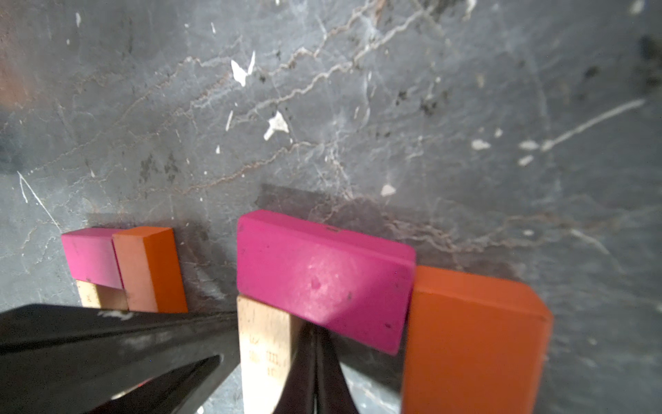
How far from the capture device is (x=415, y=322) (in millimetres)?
65

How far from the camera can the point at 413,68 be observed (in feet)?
0.221

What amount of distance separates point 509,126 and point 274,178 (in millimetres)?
76

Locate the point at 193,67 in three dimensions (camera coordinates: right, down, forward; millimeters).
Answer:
(-53, -56, 99)

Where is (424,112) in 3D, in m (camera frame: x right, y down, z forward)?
(0.031, -0.026, 0.068)

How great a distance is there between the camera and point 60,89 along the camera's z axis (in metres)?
0.143

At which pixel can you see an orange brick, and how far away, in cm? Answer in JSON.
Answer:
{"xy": [473, 341], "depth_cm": 6.0}

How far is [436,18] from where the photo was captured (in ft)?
0.207

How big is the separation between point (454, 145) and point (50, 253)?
30.3 cm

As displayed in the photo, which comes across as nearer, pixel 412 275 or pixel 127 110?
pixel 412 275

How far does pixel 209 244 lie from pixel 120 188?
7.2cm

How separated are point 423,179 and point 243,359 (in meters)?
0.097

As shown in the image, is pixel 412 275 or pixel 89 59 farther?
pixel 89 59

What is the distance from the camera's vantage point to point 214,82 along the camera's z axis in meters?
0.096

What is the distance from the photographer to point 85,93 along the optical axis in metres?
0.133

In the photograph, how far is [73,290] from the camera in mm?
192

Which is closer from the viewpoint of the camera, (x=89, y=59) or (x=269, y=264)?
(x=269, y=264)

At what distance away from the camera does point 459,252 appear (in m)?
0.072
